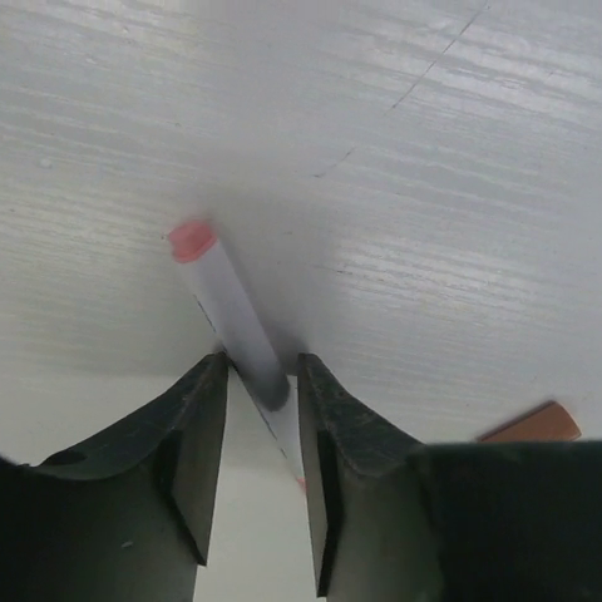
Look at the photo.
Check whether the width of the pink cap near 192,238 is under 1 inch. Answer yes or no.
Yes.
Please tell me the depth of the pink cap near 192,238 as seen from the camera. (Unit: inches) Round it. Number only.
5
